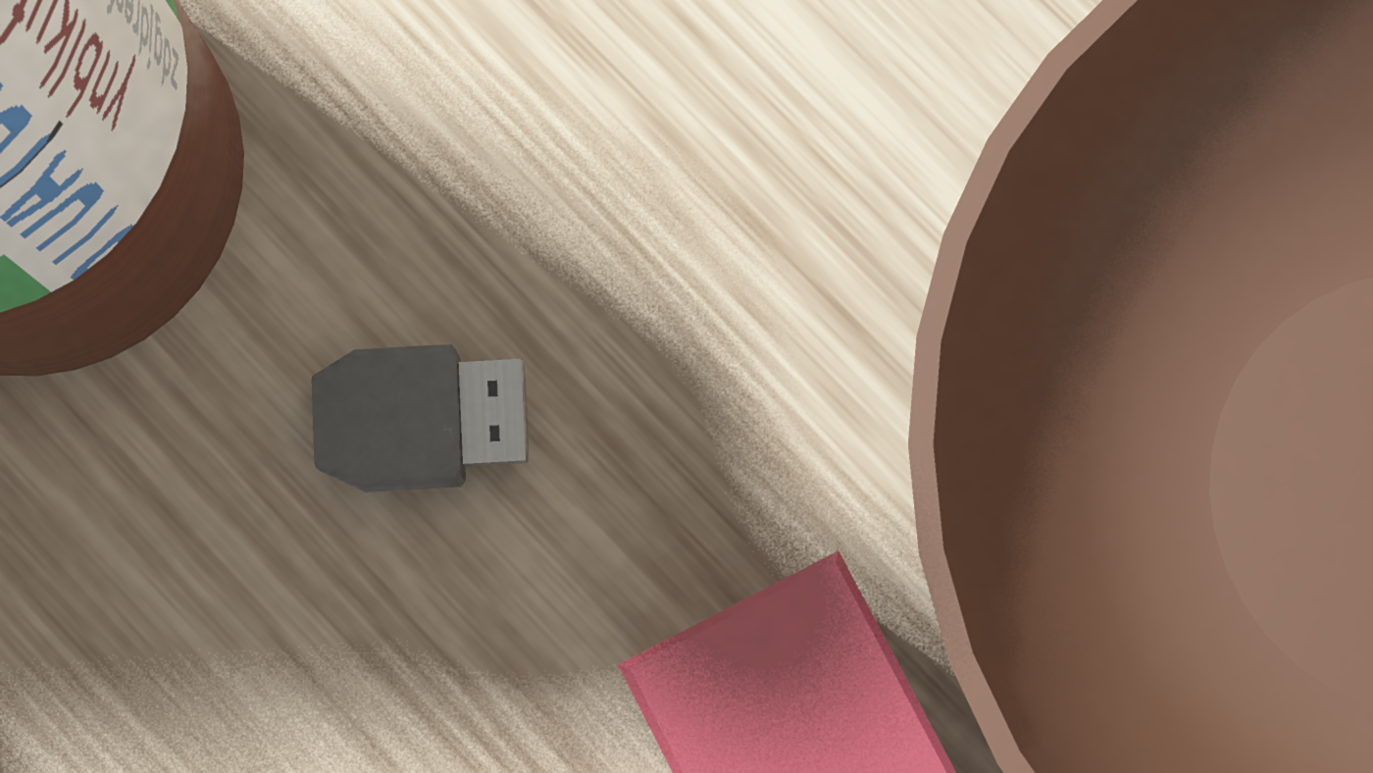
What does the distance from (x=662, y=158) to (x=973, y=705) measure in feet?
0.32

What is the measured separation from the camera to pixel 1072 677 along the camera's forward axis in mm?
313

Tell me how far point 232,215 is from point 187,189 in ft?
0.09

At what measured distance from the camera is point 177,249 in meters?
0.33

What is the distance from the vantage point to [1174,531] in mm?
332

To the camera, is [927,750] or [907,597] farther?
[907,597]

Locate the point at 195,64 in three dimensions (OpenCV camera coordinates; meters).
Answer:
(-0.063, -0.041, 0.315)

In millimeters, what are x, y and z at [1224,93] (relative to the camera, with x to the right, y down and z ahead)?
(71, -39, 325)

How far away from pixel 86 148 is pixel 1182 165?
144 millimetres

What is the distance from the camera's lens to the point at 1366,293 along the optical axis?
33.8 cm

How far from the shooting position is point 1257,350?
33.7 centimetres

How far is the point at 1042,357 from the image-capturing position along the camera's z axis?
0.32 m

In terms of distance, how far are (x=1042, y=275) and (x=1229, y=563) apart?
1.94 inches

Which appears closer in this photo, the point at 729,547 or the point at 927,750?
the point at 927,750

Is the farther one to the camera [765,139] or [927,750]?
[765,139]

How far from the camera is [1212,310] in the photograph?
1.106ft

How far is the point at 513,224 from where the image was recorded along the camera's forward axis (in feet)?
1.13
